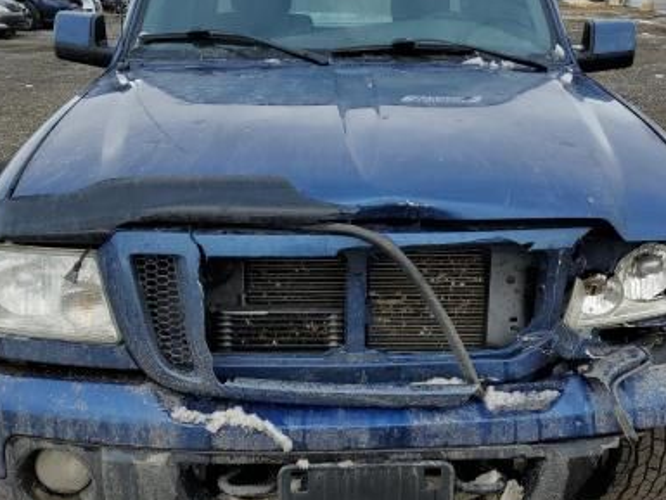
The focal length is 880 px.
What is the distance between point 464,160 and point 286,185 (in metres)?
0.44

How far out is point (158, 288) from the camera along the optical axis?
6.32 ft

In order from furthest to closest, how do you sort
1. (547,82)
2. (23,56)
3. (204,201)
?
(23,56)
(547,82)
(204,201)

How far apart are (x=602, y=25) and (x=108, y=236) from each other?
245 centimetres

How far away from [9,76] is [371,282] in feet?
40.9

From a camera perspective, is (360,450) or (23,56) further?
(23,56)

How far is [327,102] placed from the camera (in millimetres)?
2478

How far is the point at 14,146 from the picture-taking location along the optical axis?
8104mm

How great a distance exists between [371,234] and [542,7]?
1.96 metres

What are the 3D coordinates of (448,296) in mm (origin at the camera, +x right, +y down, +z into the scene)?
(265, 107, 2006)

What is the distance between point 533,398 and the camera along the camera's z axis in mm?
1920

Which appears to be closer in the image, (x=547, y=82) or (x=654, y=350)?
(x=654, y=350)

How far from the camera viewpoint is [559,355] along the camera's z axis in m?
1.99

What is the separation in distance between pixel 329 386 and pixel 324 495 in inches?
9.0

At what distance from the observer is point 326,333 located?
2.02 metres

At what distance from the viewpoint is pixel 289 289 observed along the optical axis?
6.51 ft

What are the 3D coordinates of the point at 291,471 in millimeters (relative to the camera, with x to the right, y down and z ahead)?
(-87, 466, 1864)

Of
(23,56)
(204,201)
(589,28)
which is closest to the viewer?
(204,201)

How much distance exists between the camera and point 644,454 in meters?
2.17

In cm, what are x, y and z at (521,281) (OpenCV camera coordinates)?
(43, 7, 202)

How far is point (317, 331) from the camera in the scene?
2.02 m

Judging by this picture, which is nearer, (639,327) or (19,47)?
(639,327)

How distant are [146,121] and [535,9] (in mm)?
1743
